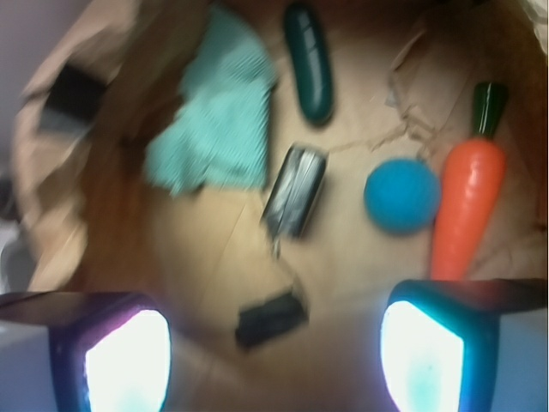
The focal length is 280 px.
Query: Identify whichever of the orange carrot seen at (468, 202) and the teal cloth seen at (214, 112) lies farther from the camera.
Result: The teal cloth
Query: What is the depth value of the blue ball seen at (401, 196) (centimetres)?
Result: 13.8 cm
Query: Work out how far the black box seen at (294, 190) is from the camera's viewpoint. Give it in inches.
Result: 6.0 in
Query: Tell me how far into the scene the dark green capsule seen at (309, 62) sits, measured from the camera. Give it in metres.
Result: 0.167 m
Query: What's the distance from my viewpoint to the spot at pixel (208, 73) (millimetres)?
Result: 178 mm
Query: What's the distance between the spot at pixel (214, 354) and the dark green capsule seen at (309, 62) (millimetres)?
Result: 207 mm
